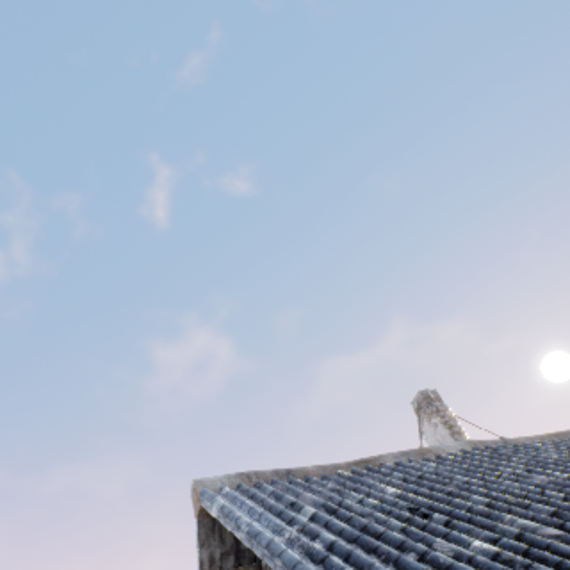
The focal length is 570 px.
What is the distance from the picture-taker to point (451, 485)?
5024 millimetres

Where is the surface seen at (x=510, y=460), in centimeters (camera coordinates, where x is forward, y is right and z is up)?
(589, 240, -194)

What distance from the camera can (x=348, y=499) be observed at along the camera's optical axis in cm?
485

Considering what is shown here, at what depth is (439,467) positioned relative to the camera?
5.80 metres

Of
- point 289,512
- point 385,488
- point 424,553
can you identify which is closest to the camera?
point 424,553

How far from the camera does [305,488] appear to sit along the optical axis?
5280mm

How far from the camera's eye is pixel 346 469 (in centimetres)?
601

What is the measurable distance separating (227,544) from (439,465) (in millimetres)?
2388

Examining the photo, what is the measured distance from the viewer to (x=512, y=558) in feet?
10.2

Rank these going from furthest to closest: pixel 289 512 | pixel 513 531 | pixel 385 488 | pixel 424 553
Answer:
pixel 385 488 → pixel 289 512 → pixel 513 531 → pixel 424 553

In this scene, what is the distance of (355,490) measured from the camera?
5.14 metres

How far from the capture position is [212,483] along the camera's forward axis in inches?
216

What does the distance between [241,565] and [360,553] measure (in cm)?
279

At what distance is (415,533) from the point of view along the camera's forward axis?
3.67 m

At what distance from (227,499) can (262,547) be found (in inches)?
59.5

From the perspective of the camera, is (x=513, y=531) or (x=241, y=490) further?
(x=241, y=490)

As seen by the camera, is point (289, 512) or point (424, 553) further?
point (289, 512)

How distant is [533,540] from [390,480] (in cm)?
198

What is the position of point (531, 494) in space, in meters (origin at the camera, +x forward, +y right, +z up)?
(4.48, 2.02, -1.76)

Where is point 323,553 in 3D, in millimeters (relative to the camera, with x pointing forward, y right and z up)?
(3334, 244, -1716)

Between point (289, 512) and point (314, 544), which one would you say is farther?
point (289, 512)

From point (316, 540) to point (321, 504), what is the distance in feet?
2.74

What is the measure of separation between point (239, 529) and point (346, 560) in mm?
1086
